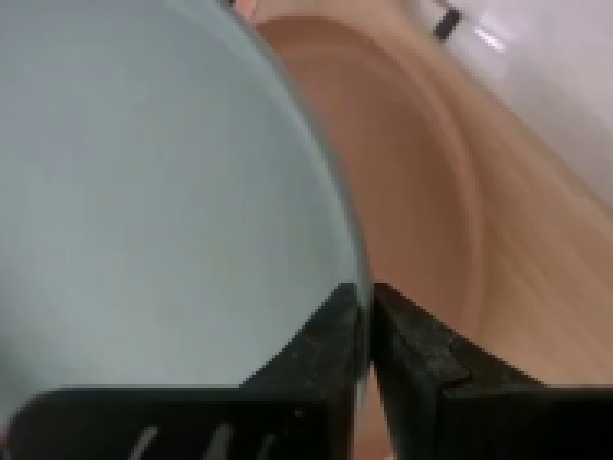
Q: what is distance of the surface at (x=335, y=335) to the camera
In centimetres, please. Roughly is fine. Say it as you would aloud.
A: Seven centimetres.
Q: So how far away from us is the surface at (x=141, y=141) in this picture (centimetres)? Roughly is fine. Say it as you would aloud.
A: Fourteen centimetres.
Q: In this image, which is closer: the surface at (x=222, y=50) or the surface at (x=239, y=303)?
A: The surface at (x=222, y=50).
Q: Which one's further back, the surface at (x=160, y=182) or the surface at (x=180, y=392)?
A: The surface at (x=160, y=182).
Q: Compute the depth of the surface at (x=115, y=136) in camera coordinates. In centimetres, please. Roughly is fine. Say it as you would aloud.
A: Fourteen centimetres.
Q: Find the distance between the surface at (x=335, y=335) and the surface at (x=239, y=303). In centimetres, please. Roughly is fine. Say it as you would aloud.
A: Seven centimetres.
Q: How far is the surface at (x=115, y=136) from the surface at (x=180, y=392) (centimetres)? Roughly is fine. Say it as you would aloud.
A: Thirteen centimetres.
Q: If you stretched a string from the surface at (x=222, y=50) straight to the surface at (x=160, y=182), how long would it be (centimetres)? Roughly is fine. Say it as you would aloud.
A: Five centimetres.
